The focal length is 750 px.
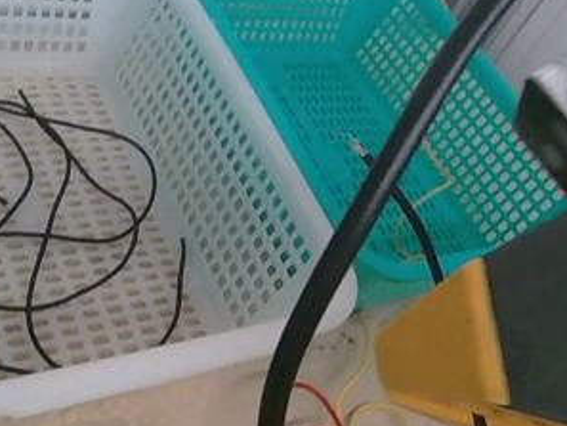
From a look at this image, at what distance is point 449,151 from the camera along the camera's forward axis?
67.6 centimetres

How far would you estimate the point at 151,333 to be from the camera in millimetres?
461

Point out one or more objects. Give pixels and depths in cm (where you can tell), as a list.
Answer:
- loose black coil (20, 220): 47.3 cm
- black cable (344, 258)

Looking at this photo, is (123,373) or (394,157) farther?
(123,373)

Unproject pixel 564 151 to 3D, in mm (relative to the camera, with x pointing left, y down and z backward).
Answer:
(-92, -20, -247)

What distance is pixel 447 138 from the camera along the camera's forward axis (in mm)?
678

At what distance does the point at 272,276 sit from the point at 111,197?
136 mm

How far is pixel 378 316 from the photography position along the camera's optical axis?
55.9 centimetres

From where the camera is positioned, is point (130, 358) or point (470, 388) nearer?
point (470, 388)

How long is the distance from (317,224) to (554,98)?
215 mm

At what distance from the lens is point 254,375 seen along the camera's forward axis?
0.481 m

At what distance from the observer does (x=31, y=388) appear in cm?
30.1

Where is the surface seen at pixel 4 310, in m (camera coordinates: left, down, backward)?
(0.160, 0.056, -0.422)

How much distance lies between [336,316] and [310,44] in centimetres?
40.4

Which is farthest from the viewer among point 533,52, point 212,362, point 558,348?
point 533,52

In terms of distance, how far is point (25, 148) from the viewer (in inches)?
20.18

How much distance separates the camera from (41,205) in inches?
19.21

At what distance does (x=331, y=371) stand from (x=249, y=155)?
0.516ft
